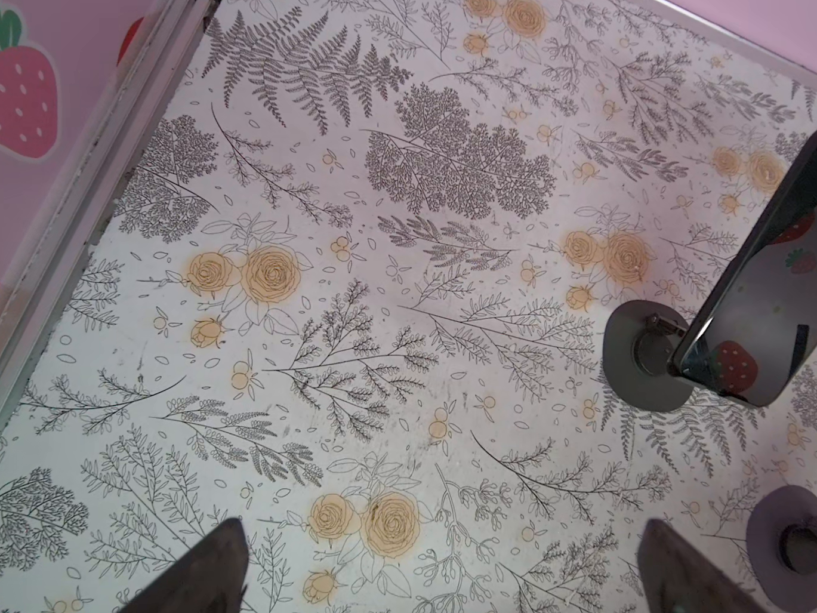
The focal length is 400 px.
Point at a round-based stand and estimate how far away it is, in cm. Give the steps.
Location: (635, 347)
Edges: (647, 301), (647, 409)
Size in pixels = 409 − 301 = 108 px
True size ≈ 7.9 cm
Depth = focal length × true size / size in pixels = 400 × 7.9 / 108 = 29.3 cm
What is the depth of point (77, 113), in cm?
29.4
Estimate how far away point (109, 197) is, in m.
0.27
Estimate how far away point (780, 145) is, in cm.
37.0
